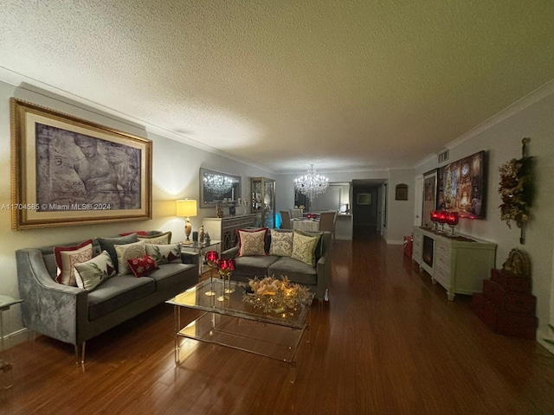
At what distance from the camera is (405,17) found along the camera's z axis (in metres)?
1.35

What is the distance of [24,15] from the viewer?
1.40 meters

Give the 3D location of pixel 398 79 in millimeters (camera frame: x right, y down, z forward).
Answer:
(1097, -1159, 2021)

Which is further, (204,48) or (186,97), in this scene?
(186,97)

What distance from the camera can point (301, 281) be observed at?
114 inches

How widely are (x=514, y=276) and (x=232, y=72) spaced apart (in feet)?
11.4

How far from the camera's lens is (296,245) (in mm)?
3338

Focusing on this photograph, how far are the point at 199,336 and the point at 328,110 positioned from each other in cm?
278

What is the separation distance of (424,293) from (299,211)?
4.54 m

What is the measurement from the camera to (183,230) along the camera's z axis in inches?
164

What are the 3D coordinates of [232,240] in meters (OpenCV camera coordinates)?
(-1.01, 0.75, 5.05)

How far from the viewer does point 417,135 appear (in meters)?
3.72

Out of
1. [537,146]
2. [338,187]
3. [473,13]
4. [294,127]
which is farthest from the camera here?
[338,187]

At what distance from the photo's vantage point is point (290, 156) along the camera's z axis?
5520mm

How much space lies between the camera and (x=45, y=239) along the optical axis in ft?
7.71

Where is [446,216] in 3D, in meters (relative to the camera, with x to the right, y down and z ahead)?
(2.81, 0.15, 3.72)

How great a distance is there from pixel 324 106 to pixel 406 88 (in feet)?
2.75

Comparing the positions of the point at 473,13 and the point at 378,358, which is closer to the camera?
the point at 473,13

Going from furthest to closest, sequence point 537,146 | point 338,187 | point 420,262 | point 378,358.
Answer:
point 338,187 > point 420,262 > point 537,146 > point 378,358

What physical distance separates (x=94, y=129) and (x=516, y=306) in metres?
5.08

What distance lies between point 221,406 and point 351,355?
114cm

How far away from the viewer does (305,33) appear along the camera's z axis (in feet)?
4.87

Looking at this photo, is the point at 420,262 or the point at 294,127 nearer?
the point at 294,127
